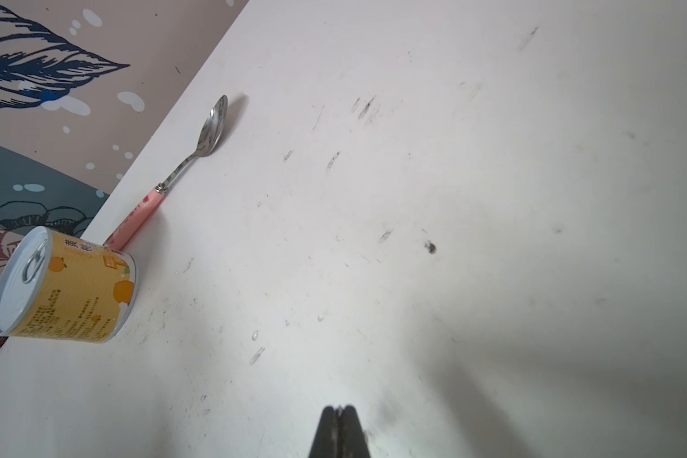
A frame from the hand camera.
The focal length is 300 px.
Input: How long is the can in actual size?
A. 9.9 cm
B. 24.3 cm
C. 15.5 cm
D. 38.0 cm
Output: A.
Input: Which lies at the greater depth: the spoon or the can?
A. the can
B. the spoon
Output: B.
